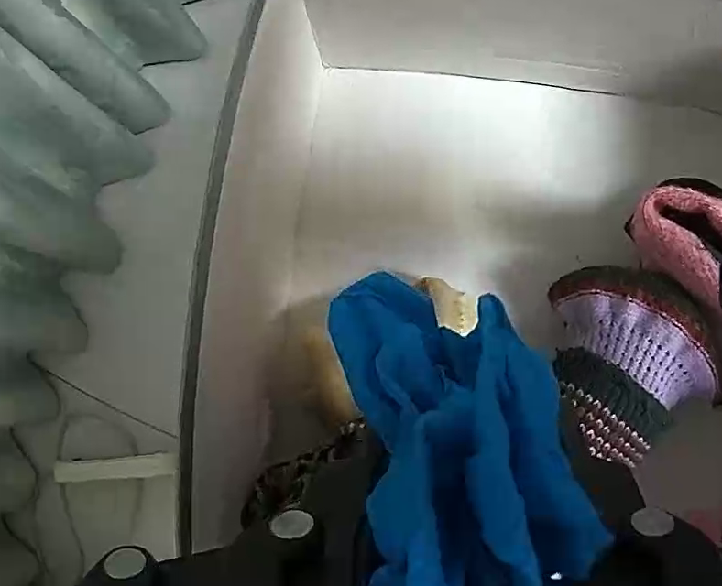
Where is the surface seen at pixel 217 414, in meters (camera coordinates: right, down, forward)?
(-0.040, 0.033, 0.150)

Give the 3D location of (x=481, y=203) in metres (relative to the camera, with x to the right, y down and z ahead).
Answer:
(0.049, -0.037, 0.225)

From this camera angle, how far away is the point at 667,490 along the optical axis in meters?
0.201

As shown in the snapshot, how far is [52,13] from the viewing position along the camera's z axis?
519mm

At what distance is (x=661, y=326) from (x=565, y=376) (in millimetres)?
37

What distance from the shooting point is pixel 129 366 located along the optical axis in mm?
820

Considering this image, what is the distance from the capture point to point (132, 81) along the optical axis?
0.732 m

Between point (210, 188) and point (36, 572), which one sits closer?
point (210, 188)

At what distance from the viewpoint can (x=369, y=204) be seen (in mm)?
230

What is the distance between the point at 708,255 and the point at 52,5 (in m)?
0.688

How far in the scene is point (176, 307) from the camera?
82.1 centimetres

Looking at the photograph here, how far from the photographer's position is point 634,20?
0.166 metres

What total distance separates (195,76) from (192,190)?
20.0 centimetres

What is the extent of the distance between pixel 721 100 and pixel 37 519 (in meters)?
1.075

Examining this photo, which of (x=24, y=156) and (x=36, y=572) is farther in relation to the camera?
(x=36, y=572)

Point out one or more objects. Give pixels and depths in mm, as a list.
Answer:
- box (262, 220): 182 mm

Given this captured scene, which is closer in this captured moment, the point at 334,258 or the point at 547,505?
the point at 547,505

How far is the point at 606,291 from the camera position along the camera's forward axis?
178 mm
